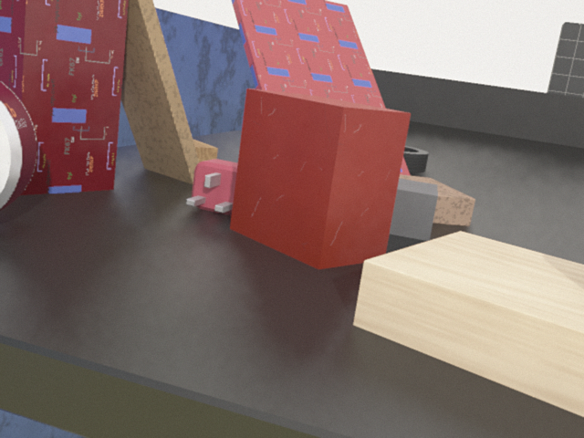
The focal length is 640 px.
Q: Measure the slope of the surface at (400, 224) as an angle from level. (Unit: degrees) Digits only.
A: 90
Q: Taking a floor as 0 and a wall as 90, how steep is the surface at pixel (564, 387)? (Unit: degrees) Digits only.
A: 90
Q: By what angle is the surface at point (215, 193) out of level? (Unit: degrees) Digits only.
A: 90
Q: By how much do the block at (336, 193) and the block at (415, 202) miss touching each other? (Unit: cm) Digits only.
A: 5.1
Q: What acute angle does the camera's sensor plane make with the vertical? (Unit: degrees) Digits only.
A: 13
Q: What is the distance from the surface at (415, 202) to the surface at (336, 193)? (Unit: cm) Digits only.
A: 12.5
